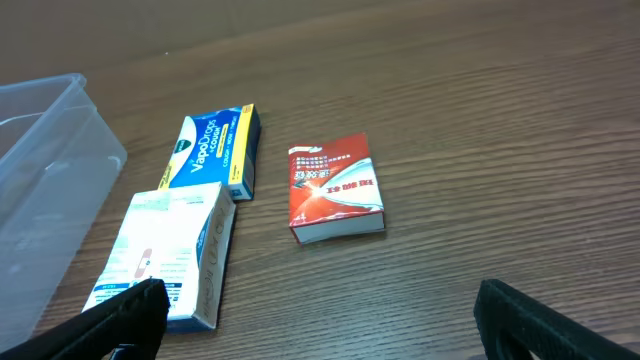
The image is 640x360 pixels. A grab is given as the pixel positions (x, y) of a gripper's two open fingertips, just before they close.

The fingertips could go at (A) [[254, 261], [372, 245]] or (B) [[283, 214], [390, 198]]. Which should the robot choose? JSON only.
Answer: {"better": "B", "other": "slips"}

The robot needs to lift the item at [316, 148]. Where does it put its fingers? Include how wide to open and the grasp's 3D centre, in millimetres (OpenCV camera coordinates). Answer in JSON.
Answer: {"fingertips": [[283, 200], [387, 184]], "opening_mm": 90, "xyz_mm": [15, 12, 279]}

